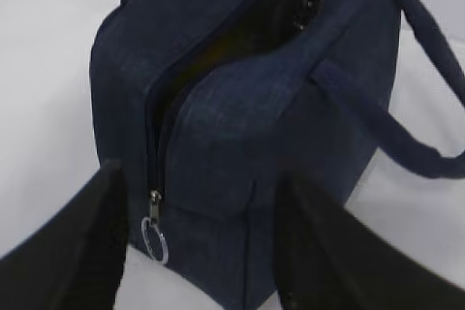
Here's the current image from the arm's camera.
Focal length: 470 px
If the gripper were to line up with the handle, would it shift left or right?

right

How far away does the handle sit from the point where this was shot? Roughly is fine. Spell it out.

nine inches

